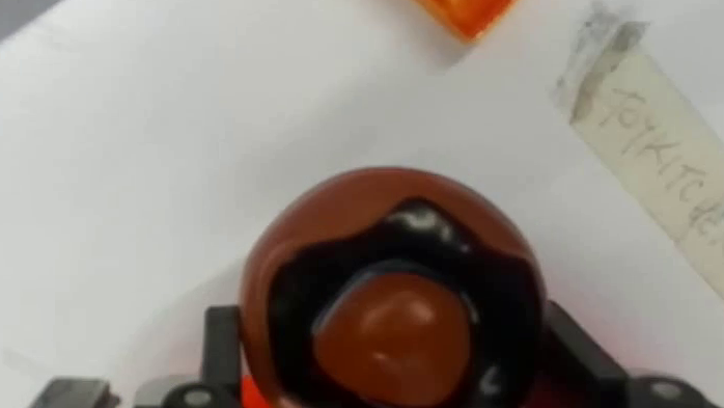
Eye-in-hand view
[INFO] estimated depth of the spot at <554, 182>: 8 in
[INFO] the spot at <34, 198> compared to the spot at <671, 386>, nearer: the spot at <671, 386>
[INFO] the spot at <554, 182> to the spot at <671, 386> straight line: 4 in
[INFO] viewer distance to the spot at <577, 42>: 8 in
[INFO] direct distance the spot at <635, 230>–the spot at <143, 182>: 5 in
